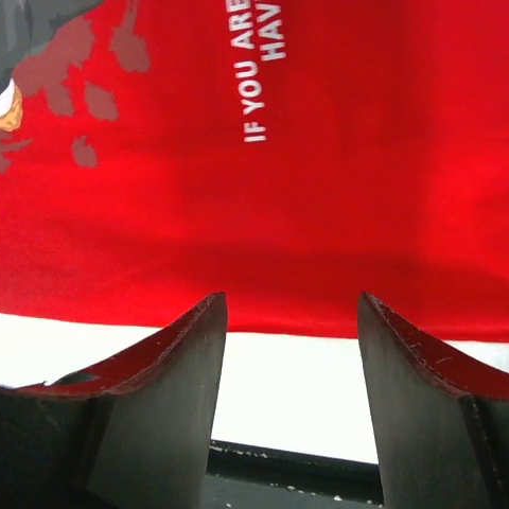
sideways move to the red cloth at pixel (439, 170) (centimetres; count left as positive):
-5.8
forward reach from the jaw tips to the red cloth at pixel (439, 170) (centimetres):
4.7
